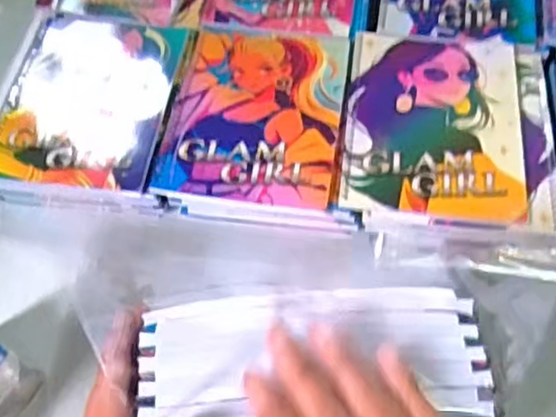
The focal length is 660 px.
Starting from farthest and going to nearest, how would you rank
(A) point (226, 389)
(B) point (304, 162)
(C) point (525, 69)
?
(C) point (525, 69)
(B) point (304, 162)
(A) point (226, 389)

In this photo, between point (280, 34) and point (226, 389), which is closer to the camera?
point (226, 389)

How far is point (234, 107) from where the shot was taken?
58.4cm

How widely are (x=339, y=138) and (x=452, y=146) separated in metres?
0.09

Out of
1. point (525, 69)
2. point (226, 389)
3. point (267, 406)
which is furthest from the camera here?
point (525, 69)

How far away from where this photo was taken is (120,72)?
1.986ft

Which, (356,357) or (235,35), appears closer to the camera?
(356,357)

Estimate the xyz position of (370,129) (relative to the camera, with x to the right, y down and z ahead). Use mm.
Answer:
(79, -67, 563)

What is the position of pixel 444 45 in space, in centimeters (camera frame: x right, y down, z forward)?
(15.6, -15.3, 62.2)

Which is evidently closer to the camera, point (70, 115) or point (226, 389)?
point (226, 389)

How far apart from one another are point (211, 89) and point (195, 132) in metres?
0.05

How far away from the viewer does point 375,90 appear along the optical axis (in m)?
0.59

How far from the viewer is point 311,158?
55.2cm

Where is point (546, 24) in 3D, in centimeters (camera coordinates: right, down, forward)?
(25.4, -17.4, 63.1)

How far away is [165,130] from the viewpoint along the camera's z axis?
56.9 centimetres

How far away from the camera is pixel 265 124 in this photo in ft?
1.88

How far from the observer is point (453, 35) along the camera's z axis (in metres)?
0.63

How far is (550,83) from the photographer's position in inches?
23.57

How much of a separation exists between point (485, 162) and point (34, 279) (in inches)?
15.28

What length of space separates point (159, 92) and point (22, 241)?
0.18 metres

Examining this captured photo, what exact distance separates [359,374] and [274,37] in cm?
43.2

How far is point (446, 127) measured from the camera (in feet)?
1.86

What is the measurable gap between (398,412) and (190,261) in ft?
1.09
